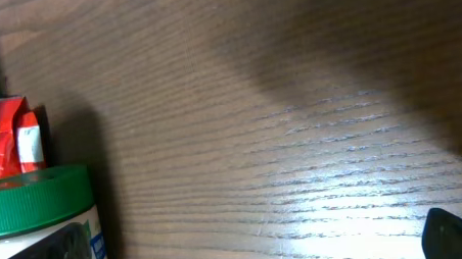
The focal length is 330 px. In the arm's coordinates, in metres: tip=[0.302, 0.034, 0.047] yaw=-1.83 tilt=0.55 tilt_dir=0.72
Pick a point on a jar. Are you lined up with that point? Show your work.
Jar: at (19, 207)
Where the gripper would land: (309, 186)
Gap right in the image ≈ -0.136 m
Gap up in the image ≈ -0.018 m
Image right, in the arm's axes = (cos(yaw), sin(yaw)) = (cos(-1.83), sin(-1.83)) = (-0.256, -0.967)
Image up, in the arm's axes = (-sin(yaw), cos(yaw)) = (0.967, -0.256)
Move = gap right × image right + gap up × image up = -0.136 × (-0.256, -0.967) + (-0.018) × (0.967, -0.256) = (0.017, 0.136) m
Target = tip + move = (0.302, 0.034) + (0.017, 0.136) = (0.319, 0.170) m
Length of the move = √(0.017² + 0.136²) = 0.137 m
Lined up (within 0.02 m)? 0.137 ≥ 0.02, so no
